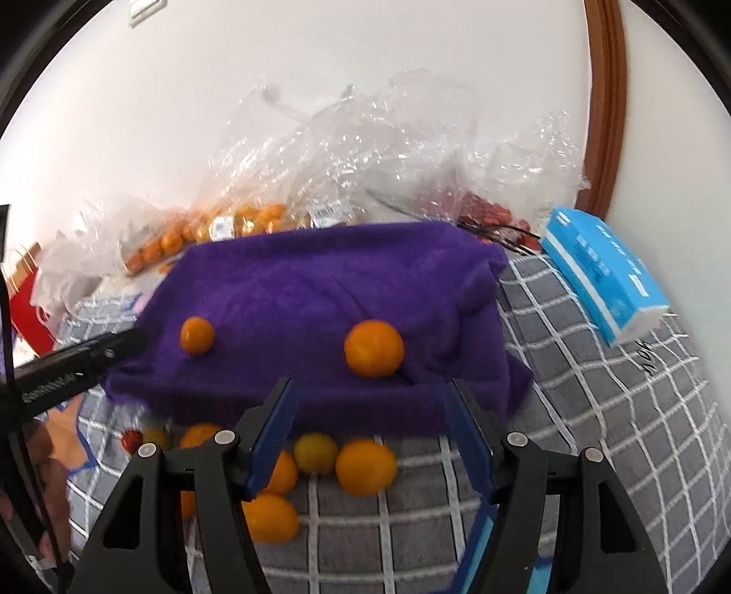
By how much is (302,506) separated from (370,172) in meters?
0.315

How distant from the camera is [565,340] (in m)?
0.202

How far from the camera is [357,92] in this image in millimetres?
324

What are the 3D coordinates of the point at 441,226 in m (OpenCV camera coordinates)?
(0.077, -0.092, 0.291)

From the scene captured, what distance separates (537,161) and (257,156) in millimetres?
398

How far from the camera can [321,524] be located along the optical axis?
0.428 ft

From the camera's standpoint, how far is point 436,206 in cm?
30.8

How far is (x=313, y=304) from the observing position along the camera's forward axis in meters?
0.260

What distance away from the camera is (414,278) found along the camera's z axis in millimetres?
273

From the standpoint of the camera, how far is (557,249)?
25.9 cm

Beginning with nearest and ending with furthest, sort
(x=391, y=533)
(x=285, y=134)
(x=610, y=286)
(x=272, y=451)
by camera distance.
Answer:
(x=272, y=451), (x=391, y=533), (x=610, y=286), (x=285, y=134)

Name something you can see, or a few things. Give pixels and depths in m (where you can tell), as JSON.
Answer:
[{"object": "blue tissue pack", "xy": [603, 279], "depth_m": 0.194}, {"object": "purple towel", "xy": [320, 283], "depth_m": 0.277}, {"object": "red paper bag", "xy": [23, 300]}, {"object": "red tomato", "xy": [130, 439]}, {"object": "yellow fruit", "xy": [316, 453], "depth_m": 0.148}]

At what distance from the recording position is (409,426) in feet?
0.526

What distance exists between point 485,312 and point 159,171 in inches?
22.31

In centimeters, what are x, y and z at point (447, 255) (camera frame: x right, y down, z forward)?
(7.0, -5.1, 24.6)

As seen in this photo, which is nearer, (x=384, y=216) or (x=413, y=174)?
(x=413, y=174)

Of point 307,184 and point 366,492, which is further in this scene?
point 307,184

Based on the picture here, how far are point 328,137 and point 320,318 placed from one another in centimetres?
23.3
